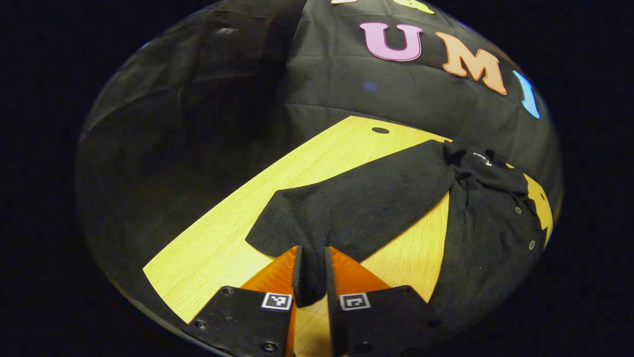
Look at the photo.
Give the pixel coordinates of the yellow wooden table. (214, 247)
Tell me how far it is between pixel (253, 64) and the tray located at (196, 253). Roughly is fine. No tray in this image.
